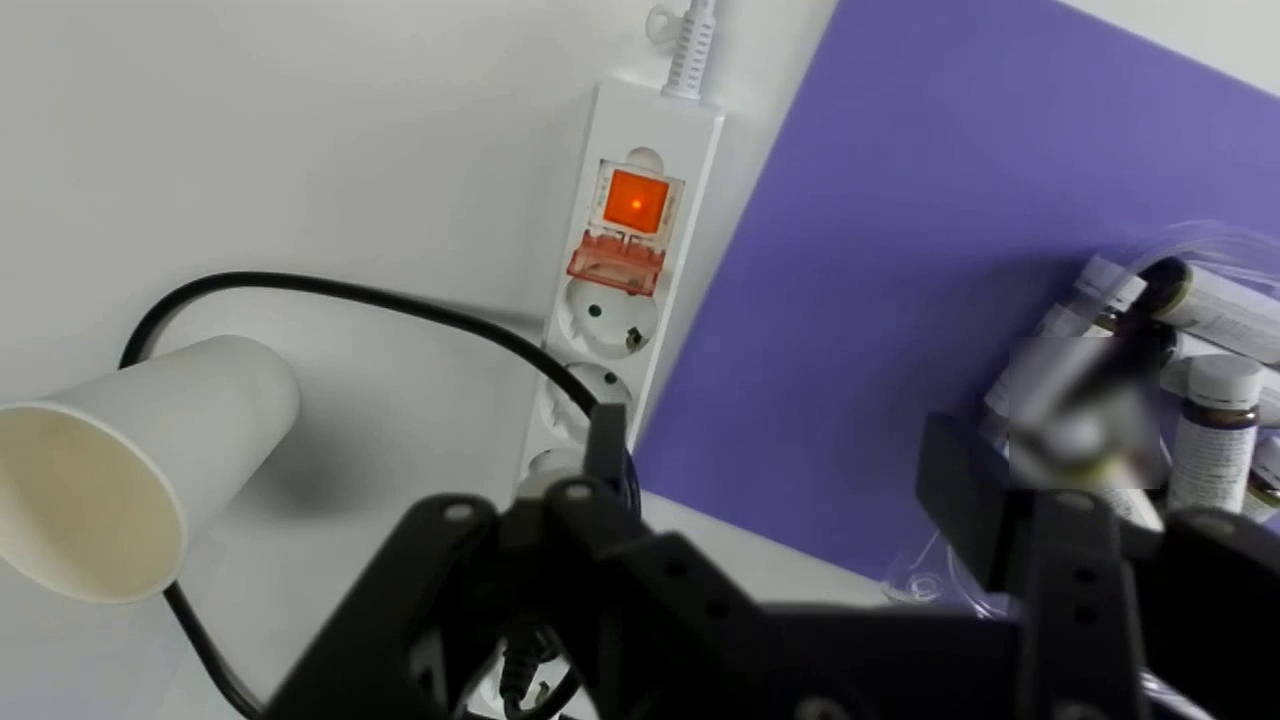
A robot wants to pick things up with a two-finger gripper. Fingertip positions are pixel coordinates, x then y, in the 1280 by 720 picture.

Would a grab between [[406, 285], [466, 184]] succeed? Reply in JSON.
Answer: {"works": false, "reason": "misses"}

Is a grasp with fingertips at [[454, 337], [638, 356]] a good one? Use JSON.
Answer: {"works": true}

